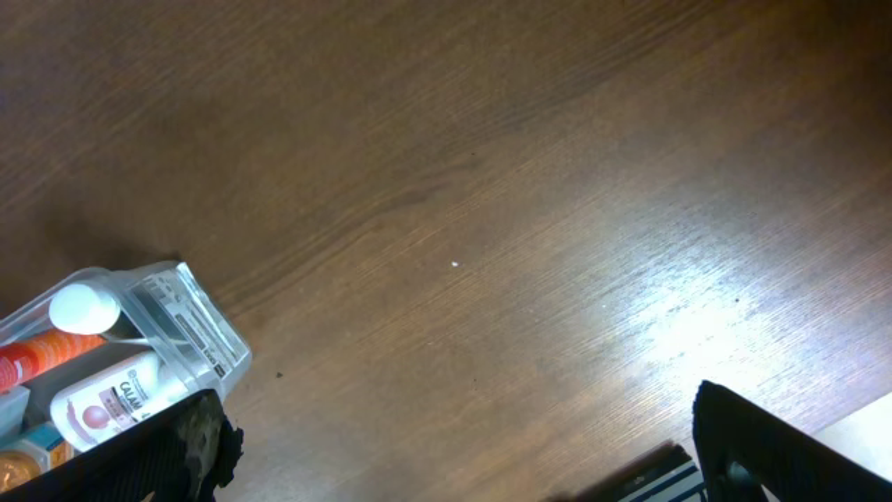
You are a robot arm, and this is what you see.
- How far must the end effector move forward until its tips are level with the bottle located at (32, 356)?
- The bottle located at (32, 356): 17.3 cm.
- Should the TCP slide left or right to align with the bottle located at (32, 356)?
- Pretty sure it's left.
